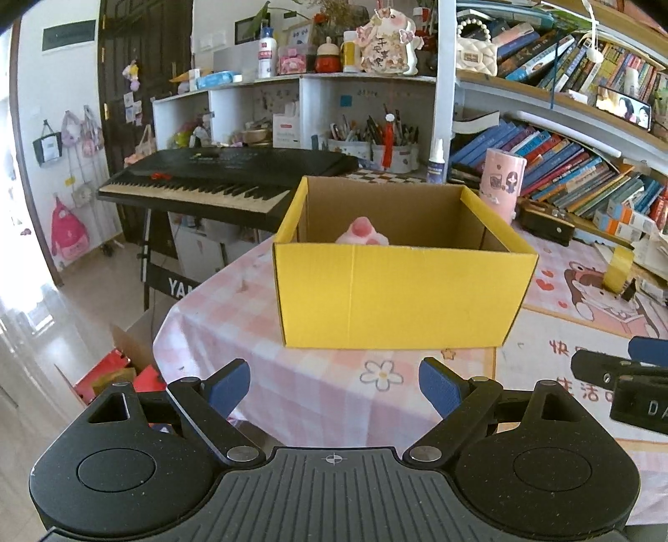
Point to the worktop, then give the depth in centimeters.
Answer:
[233,316], 35.0 centimeters

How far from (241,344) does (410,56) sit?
69.1 cm

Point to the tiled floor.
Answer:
(33,354)

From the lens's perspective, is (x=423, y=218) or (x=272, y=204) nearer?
(x=423, y=218)

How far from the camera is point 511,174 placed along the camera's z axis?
1.669 feet

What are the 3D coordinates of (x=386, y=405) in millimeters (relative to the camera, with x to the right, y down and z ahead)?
(44, 104, 257)

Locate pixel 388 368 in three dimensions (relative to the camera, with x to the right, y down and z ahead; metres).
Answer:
(0.050, 0.078, 0.290)

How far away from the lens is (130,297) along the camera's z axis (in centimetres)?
159.0

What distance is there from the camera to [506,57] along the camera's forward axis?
1.677ft

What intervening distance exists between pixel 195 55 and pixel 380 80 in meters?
0.988

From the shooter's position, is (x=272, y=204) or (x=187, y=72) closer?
(x=272, y=204)

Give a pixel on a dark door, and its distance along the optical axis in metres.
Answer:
[137, 62], 1.223 metres

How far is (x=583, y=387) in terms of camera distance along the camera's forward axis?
0.827ft

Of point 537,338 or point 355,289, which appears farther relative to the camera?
point 537,338

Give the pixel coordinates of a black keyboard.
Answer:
(225, 179)

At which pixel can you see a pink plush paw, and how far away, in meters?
(365, 234), 0.348 meters

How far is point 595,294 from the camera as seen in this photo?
399 millimetres

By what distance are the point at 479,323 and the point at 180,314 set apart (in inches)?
13.57

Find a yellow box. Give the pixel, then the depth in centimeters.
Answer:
(397, 299), 27.2 centimeters

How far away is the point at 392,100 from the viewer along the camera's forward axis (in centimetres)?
88.5

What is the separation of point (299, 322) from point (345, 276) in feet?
0.221

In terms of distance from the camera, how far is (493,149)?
0.528 metres

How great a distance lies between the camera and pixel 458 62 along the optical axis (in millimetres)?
533
